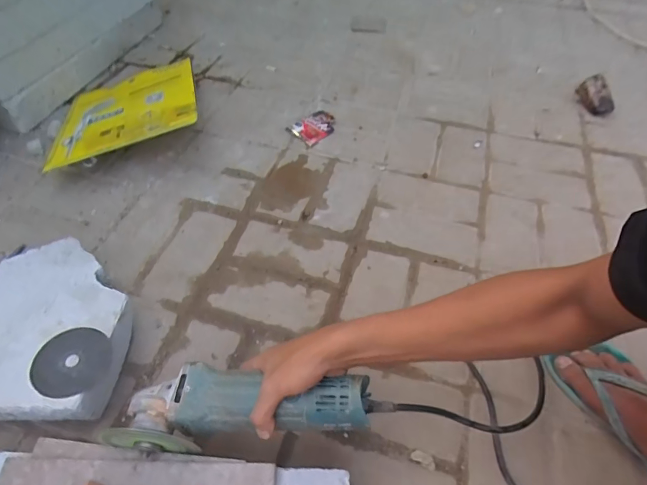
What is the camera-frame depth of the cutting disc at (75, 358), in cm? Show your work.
Edges: (31, 363), (110, 363)
Actual size across the view ~ 9.7 cm
Apparent size = 110 - 31 = 79 px
Focal length ~ 410 px
Depth = focal length * actual size / apparent size = 410 * 9.7 / 79 = 50.3 cm
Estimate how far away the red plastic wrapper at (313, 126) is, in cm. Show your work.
Edges: (296, 137), (333, 115)
Actual size across the view ~ 10.2 cm
Apparent size = sqrt((333 - 296)**2 + (137 - 115)**2) = 43 px
Depth = focal length * actual size / apparent size = 410 * 10.2 / 43 = 97.3 cm
